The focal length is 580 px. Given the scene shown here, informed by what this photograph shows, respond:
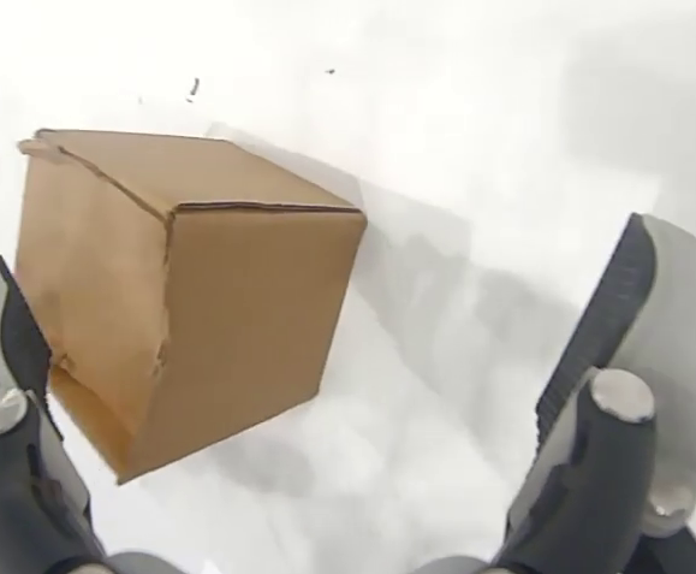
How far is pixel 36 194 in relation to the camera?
0.564 ft

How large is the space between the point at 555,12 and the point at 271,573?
236mm

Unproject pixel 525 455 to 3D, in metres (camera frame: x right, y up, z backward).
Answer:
(0.054, -0.048, -0.179)

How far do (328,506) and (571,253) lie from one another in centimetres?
13.1

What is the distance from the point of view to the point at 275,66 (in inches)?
8.44

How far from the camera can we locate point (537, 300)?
0.556ft

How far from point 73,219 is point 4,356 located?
0.269ft

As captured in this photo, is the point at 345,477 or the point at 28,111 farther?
the point at 28,111

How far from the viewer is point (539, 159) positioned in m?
0.16

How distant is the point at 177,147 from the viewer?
19.7cm

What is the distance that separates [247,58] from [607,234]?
0.484ft

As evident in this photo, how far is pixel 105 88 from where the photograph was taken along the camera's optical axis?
0.29 m

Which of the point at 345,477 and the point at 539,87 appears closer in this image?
the point at 539,87

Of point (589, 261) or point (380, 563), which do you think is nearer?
point (589, 261)

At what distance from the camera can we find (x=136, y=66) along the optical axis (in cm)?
26.8

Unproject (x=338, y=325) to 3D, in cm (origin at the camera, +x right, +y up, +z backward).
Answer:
(0.0, -1.3, -21.3)

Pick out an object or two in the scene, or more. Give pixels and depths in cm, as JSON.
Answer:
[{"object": "small brown cardboard carton", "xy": [188, 300], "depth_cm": 15.2}]

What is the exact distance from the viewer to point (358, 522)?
0.724 ft
